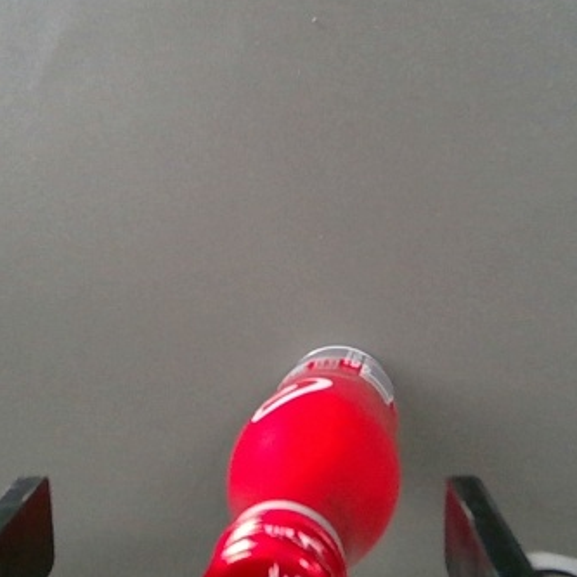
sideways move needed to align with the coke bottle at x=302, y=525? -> 1.3 cm right.
